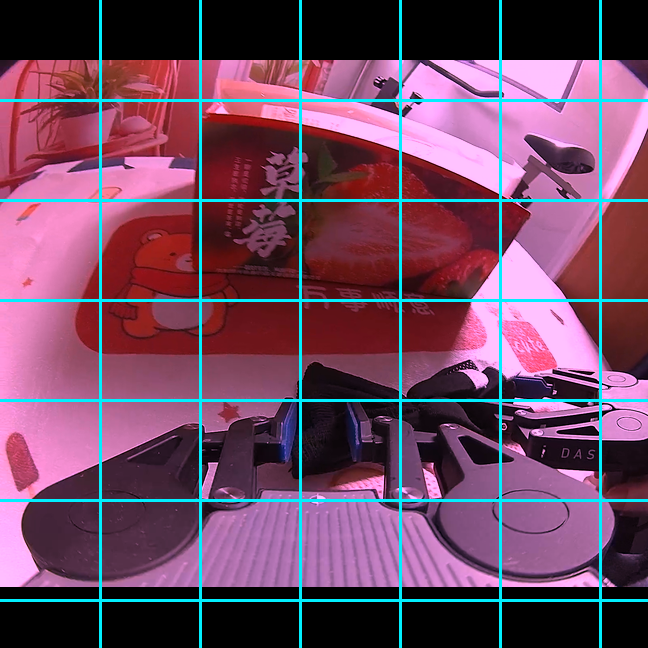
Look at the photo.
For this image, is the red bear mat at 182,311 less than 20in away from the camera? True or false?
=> True
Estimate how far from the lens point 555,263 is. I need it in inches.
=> 36
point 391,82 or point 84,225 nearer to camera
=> point 84,225
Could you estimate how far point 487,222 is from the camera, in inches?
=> 9
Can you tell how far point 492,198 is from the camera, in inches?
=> 9
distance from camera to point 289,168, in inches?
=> 7
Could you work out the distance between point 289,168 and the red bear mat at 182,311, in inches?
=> 5
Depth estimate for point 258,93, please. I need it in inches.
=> 6
